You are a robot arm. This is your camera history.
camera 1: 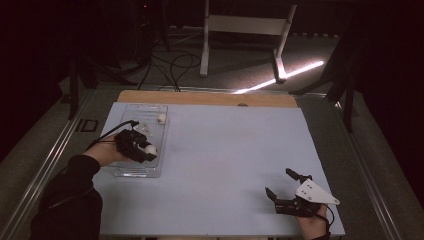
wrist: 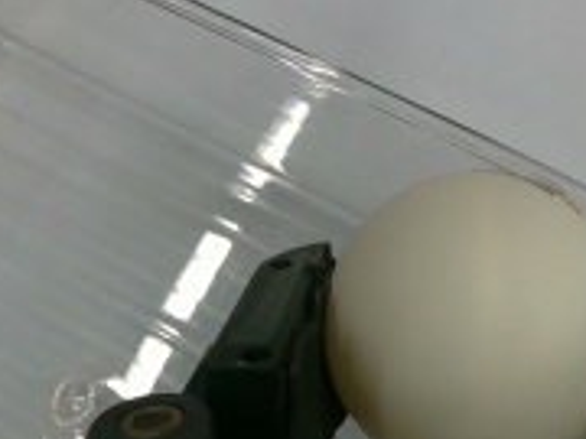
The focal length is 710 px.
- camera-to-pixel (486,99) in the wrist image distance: 19 centimeters
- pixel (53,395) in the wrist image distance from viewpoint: 19 centimeters
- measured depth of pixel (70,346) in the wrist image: 20 centimeters
